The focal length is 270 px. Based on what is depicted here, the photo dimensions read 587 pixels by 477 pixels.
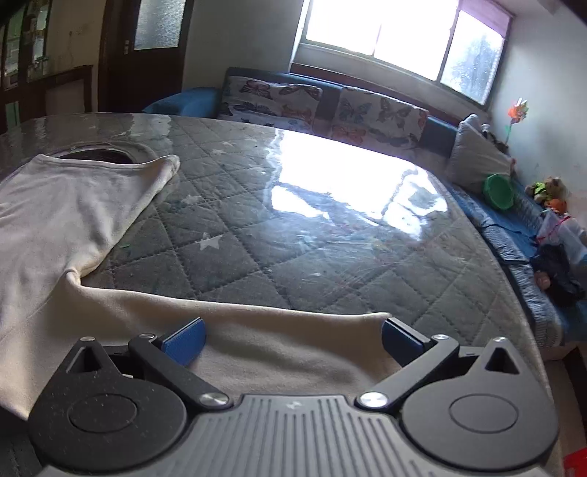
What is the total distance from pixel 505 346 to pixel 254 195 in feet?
0.89

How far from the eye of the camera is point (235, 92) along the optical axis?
1.46 metres

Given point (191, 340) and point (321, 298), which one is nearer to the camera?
point (191, 340)

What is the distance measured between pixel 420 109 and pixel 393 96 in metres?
0.62

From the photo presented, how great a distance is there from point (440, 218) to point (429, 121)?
1.68m

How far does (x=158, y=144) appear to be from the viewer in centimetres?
36.8

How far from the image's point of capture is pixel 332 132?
5.248 ft

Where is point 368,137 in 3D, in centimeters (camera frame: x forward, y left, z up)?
(156.8, -47.5, 74.1)

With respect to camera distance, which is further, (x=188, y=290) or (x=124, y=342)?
(x=188, y=290)

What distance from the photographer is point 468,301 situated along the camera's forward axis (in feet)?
0.75

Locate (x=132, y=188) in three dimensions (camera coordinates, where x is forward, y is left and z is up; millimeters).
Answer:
(256, 177, 73)

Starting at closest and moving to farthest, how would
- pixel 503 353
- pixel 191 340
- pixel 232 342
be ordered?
pixel 503 353, pixel 191 340, pixel 232 342

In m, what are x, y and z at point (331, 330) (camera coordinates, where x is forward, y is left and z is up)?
(0.161, -0.023, -0.047)

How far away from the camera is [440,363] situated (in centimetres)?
6.7

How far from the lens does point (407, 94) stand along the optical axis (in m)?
2.06

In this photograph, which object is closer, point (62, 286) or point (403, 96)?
point (62, 286)

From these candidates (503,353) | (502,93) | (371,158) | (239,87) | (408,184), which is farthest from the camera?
(502,93)

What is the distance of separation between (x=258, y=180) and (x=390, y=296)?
0.678 feet

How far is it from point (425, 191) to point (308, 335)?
1.240 feet

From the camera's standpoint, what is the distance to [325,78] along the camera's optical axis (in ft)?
5.97

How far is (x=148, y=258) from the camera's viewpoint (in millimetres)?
193

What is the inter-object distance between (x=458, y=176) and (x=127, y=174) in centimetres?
196.2

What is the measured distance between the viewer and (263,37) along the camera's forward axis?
1429 mm
